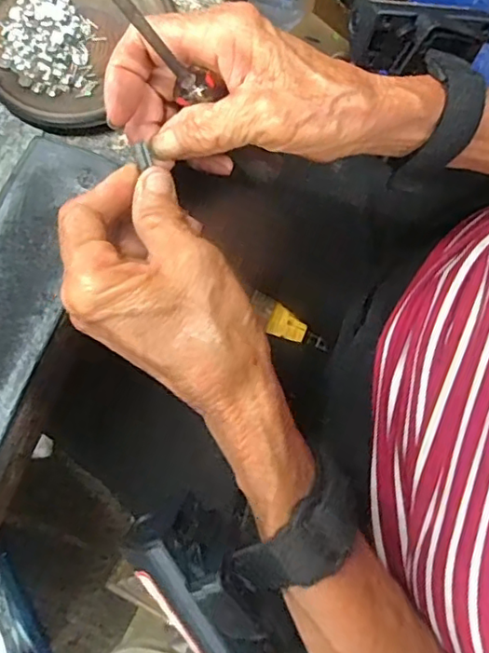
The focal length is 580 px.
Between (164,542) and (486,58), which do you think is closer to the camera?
(164,542)

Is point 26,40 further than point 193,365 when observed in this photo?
Yes

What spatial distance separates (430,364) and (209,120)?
0.174 m

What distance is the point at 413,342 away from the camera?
0.327 m

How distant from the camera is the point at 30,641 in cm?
79.3

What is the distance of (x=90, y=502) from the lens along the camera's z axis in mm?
884

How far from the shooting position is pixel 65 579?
2.805 feet

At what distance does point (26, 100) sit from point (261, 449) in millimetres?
222

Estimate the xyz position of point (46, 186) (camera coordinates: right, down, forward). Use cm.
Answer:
(-10.4, -7.4, 29.2)

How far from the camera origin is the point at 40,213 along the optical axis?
0.289 metres

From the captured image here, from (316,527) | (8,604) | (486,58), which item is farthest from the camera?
(486,58)

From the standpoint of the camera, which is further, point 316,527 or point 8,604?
point 8,604

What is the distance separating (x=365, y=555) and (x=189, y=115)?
194 mm

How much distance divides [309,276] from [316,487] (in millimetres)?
228

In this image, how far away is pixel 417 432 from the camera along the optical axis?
12.22 inches

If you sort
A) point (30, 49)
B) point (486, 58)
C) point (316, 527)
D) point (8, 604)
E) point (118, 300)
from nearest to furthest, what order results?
1. point (118, 300)
2. point (316, 527)
3. point (30, 49)
4. point (8, 604)
5. point (486, 58)

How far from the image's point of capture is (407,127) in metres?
0.255

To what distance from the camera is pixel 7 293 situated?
0.919ft

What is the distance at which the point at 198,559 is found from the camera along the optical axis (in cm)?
24.4

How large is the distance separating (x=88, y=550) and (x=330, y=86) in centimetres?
80.4

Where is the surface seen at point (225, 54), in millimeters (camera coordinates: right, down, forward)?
(-7, -110, 219)

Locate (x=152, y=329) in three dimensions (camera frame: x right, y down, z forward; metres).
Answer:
(-0.034, -0.001, 0.217)
